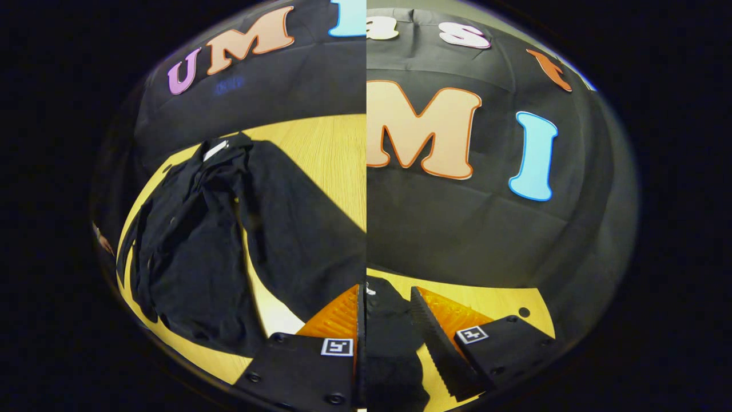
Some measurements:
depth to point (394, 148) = 48.0 cm
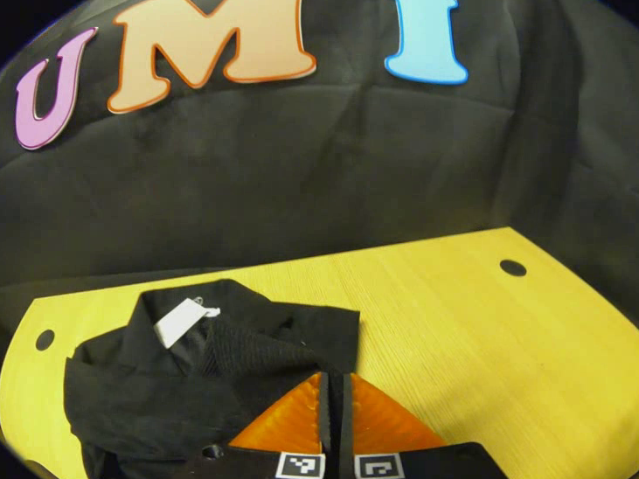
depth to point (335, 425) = 8.4 cm
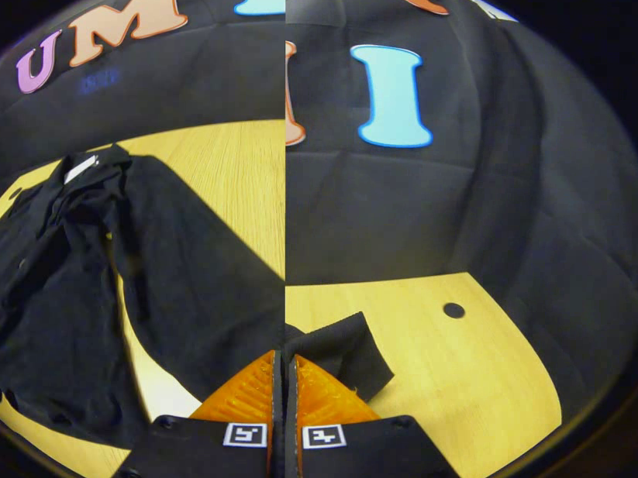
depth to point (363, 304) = 49.1 cm
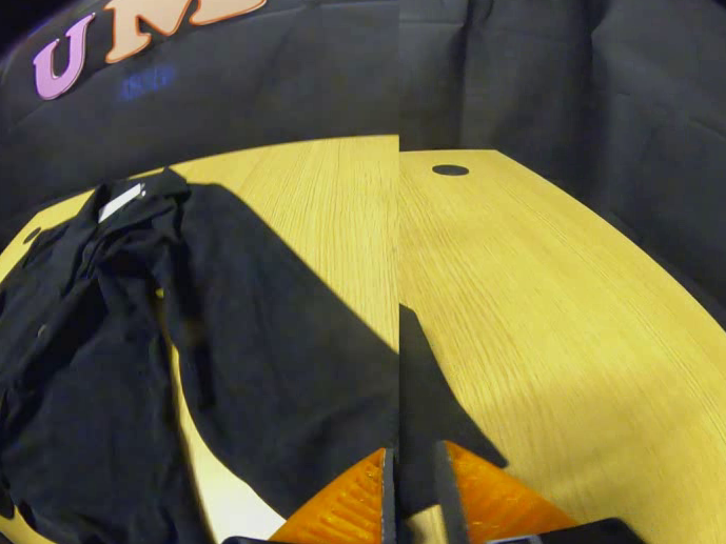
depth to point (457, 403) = 15.8 cm
